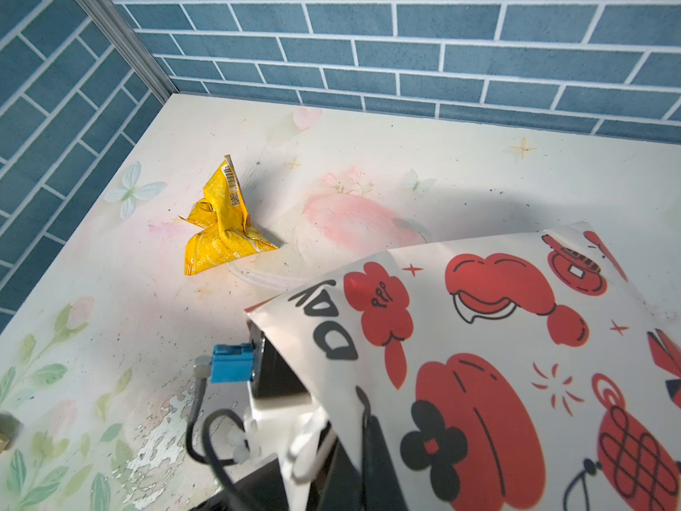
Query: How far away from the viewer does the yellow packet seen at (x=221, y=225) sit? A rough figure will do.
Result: 354 mm.
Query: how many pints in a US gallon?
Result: 8 pints
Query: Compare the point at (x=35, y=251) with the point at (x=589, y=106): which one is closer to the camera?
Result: The point at (x=589, y=106).
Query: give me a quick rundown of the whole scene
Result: A crumpled yellow packet sits on a pale surface with a faded floral print, in a corner with blue brick-pattern walls. A white sheet with red and black drawings covers much of the lower right. Next to it there's some hardware with a blue connector and dark cables.
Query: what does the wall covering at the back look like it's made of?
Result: It looks like brick-style tile, or a printed sheet made to look like it.
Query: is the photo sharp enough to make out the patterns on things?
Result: Yes, it's reasonably sharp and the printed patterns are easy to make out.
